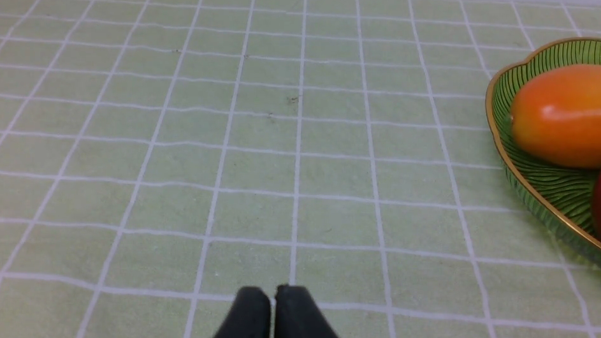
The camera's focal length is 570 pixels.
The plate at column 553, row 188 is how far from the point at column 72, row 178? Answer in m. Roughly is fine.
They're about 0.29 m apart.
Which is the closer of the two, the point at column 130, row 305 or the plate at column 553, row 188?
Looks like the point at column 130, row 305.
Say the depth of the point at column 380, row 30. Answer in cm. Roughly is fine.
The point at column 380, row 30 sits about 51 cm away.
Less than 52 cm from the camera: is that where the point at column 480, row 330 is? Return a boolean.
True
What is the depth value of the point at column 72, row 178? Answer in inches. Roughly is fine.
The camera is 13 in from the point at column 72, row 178.
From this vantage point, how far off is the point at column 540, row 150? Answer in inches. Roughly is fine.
Maybe 14 in.
